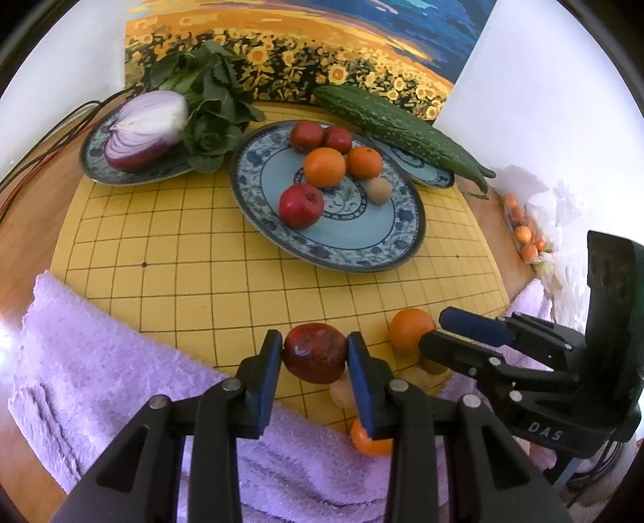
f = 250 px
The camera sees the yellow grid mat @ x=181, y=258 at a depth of 15 cm.
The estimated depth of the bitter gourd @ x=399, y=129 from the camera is 23 cm.
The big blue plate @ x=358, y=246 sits 18 cm from the camera.
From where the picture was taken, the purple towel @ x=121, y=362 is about 10 cm away.
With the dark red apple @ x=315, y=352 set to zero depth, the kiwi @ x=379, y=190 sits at 9 cm.
